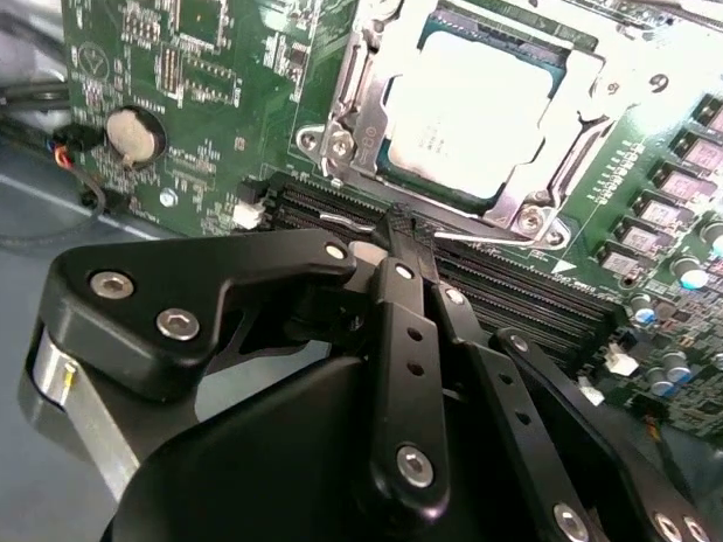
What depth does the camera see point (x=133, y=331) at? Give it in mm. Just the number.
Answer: 66
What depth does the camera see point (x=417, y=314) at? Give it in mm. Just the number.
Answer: 100
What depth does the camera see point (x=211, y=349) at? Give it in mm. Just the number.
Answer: 71
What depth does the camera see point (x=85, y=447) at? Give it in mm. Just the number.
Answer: 75
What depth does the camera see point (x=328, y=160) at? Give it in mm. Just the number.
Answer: 163
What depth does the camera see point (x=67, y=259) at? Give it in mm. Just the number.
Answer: 72
